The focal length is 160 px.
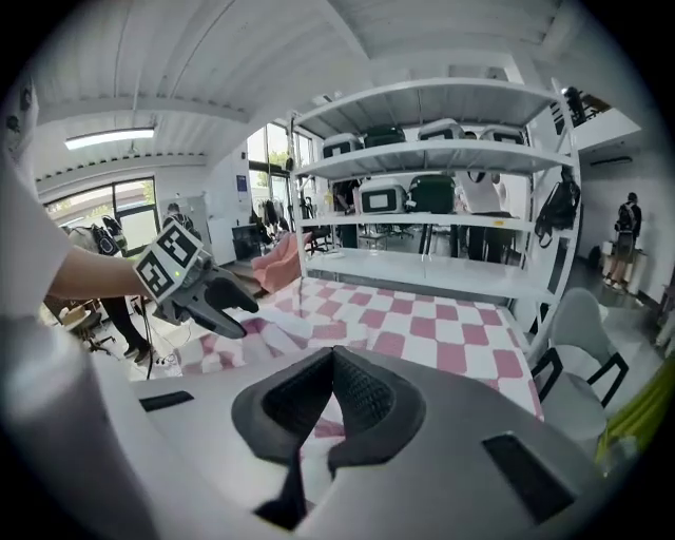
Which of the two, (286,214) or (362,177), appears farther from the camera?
(286,214)

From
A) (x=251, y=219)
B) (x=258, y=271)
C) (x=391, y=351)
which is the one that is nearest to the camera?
(x=391, y=351)

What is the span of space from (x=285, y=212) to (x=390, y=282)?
4927 mm

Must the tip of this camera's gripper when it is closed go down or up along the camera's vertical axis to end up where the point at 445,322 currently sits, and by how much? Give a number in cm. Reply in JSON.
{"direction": "down", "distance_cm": 8.9}

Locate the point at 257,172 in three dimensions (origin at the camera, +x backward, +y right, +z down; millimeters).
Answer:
(-4054, -2313, -2914)

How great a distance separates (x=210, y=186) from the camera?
284.1cm

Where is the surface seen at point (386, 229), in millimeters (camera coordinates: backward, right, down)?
(-4642, 1571, -1228)

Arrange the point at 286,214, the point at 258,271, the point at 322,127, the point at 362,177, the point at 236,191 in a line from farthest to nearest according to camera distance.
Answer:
the point at 286,214 → the point at 236,191 → the point at 258,271 → the point at 362,177 → the point at 322,127

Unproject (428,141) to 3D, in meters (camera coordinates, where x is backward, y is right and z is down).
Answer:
(-0.637, 0.498, -0.681)

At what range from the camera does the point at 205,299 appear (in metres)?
0.190

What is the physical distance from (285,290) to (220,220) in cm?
355.2

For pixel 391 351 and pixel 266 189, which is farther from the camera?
pixel 266 189

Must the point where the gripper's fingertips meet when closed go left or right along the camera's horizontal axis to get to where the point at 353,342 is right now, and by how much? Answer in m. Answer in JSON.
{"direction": "right", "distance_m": 0.050}

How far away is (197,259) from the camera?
0.193 m

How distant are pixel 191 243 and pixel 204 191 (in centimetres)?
391.5

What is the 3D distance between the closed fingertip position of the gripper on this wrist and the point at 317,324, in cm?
33.3

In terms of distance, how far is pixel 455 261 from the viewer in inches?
46.64

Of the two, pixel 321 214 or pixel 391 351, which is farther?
pixel 321 214

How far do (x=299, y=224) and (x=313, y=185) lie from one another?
6.039m

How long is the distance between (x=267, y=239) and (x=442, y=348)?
4.751 metres

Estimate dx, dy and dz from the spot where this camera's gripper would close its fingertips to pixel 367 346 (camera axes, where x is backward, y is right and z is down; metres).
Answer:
(-0.225, 0.080, 0.119)

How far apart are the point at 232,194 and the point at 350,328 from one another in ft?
14.643

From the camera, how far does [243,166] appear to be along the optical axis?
3496 mm

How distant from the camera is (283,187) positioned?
16.547 feet

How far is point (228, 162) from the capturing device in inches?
122.39

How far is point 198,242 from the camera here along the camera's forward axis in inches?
7.79

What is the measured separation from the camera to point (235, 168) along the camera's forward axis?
3.327 meters
